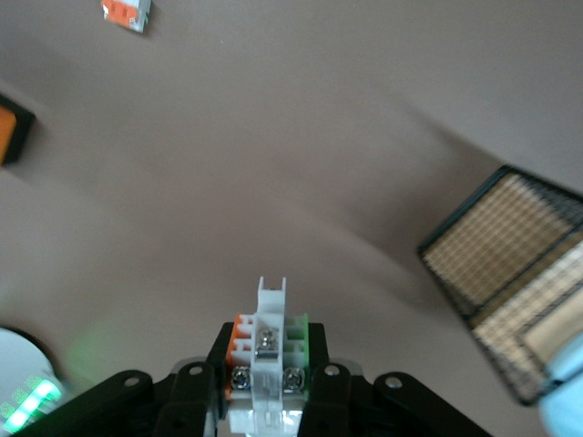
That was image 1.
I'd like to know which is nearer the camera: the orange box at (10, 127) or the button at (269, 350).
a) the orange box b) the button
b

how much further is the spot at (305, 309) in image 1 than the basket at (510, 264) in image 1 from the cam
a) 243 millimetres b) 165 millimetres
b

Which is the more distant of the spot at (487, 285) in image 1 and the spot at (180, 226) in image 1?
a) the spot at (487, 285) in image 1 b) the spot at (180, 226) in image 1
b

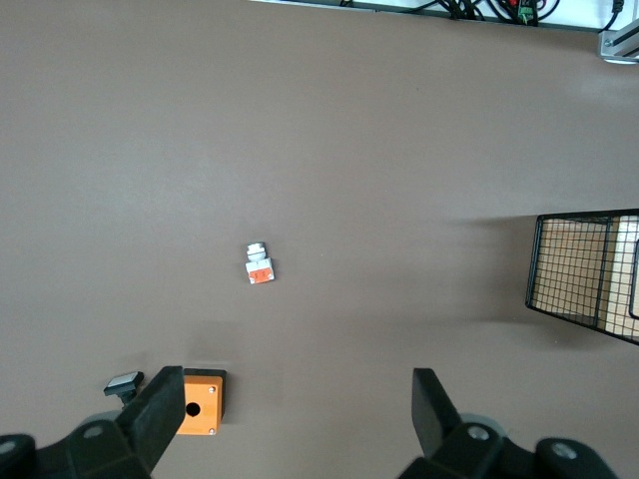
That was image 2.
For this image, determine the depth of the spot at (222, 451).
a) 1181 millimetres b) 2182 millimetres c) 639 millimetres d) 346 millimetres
c

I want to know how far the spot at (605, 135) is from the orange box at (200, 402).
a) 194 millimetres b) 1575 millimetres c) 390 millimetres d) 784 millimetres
d

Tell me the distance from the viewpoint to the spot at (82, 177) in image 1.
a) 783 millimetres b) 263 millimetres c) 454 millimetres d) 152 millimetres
c

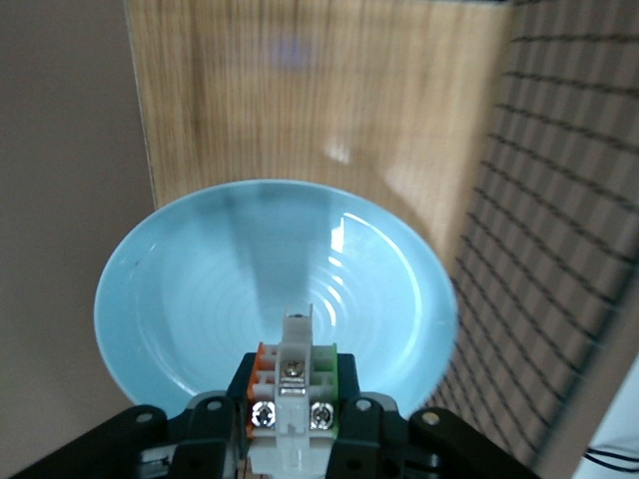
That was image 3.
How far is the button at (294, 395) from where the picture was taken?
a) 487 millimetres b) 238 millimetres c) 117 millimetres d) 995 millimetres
c

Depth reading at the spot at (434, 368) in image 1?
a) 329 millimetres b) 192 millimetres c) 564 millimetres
c

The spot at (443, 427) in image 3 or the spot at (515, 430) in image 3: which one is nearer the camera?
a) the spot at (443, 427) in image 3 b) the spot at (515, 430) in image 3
a

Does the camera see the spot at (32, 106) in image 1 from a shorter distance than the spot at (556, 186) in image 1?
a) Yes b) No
b

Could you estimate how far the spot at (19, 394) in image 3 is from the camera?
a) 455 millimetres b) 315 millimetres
a

